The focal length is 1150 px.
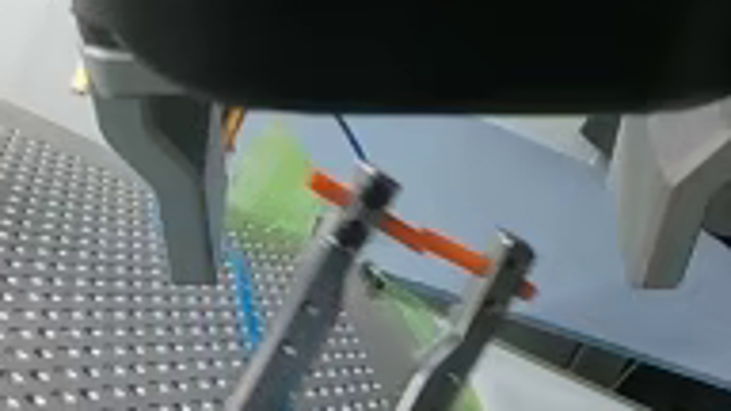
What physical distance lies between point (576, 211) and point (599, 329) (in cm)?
29.3

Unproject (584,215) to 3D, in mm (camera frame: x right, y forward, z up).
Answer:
(230, 1223, -10)

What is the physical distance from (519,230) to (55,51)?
548mm

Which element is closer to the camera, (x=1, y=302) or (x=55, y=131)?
(x=1, y=302)

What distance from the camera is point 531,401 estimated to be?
76.7 cm

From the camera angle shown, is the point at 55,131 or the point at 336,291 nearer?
the point at 336,291

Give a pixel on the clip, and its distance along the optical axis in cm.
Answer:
(283, 352), 17.5 cm

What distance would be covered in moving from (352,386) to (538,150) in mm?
828

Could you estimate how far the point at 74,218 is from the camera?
24.65 inches

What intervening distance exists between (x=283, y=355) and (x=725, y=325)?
0.967 m

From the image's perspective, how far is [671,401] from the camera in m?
0.990

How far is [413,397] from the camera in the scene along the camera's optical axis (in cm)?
17.9

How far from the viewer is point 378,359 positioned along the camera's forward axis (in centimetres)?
66.9

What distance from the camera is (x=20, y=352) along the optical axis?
44.6 cm

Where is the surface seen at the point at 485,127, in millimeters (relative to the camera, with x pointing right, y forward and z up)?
(144, 1386, 94)

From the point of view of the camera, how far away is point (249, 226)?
2.629 ft

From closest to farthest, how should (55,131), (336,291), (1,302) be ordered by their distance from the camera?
(336,291) < (1,302) < (55,131)

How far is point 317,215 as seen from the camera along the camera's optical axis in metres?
0.889
